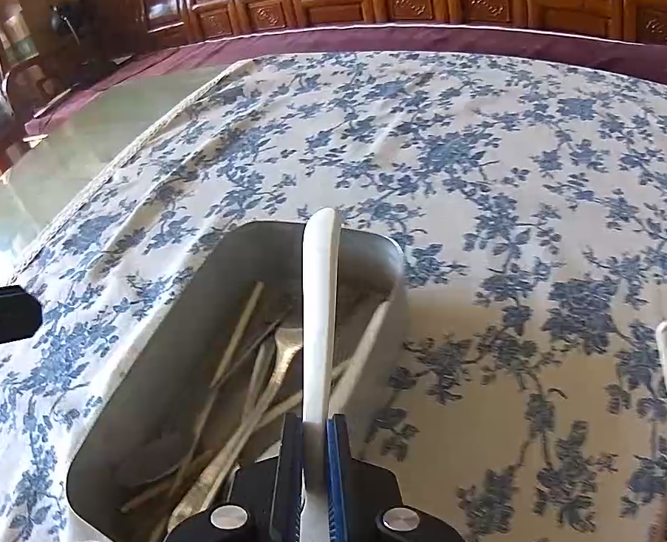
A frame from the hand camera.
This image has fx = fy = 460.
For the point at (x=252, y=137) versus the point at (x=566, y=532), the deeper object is the point at (x=252, y=137).
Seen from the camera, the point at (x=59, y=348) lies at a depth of 33 centimeters.
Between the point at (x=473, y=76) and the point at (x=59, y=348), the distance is 56 centimeters.
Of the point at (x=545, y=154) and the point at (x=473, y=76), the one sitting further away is the point at (x=473, y=76).
